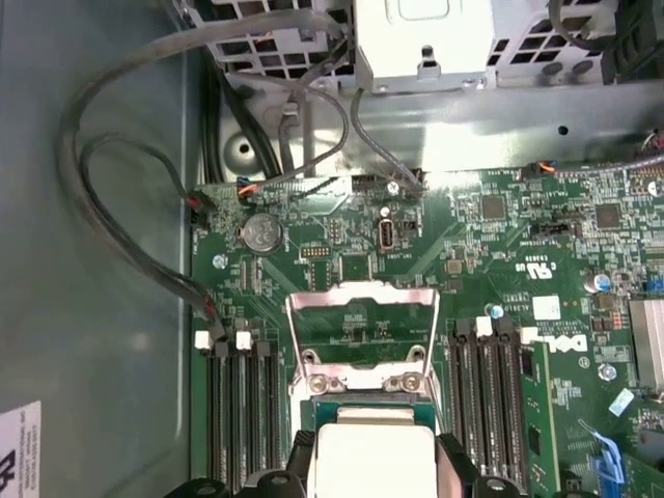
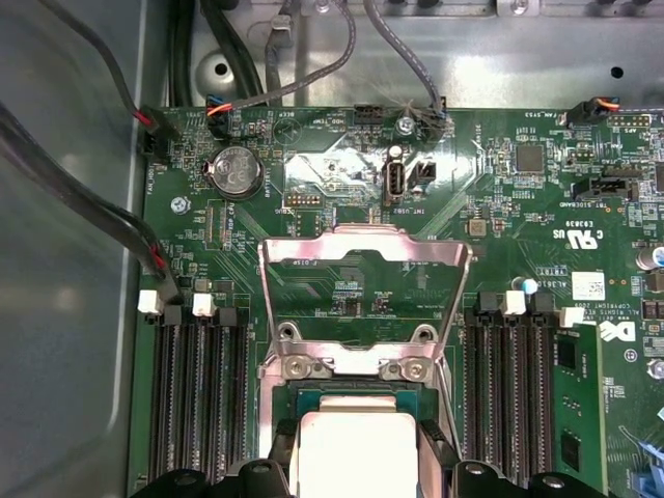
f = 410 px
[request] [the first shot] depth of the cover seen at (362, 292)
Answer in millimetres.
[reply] About 161 mm.
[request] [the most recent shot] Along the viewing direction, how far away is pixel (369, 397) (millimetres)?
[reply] About 152 mm.
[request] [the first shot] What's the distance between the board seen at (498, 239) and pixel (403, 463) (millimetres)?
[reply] About 125 mm.
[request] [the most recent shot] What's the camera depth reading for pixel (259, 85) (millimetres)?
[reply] About 192 mm.
